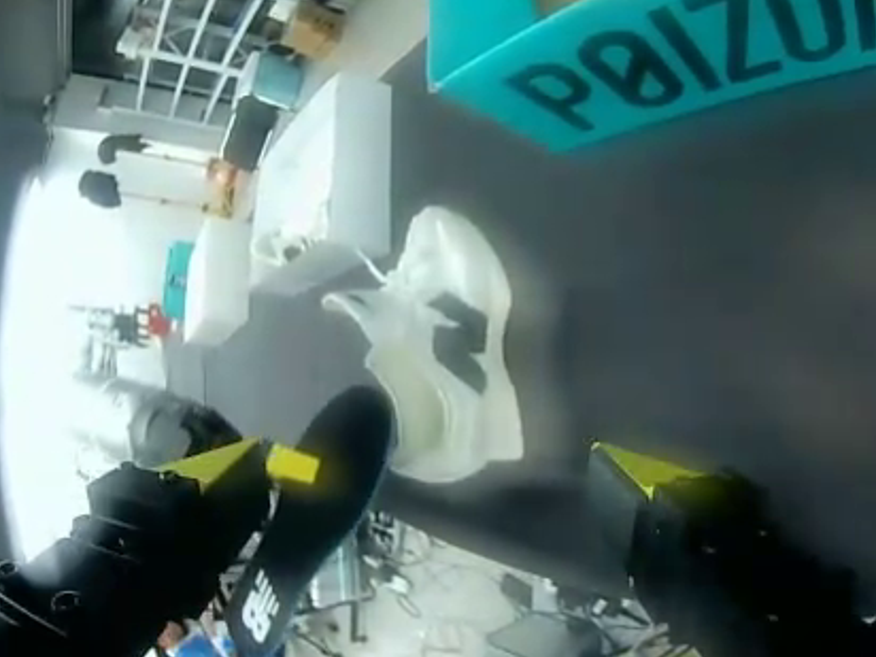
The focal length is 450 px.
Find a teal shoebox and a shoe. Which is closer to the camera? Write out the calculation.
Teal shoebox: at (600, 37), depth ~ 23.4 cm
Shoe: at (434, 324), depth ~ 40.8 cm
Comparison: 23.4 < 40.8
Closer: teal shoebox
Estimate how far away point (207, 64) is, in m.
3.385
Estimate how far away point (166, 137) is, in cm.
404.8
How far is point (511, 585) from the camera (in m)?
1.242
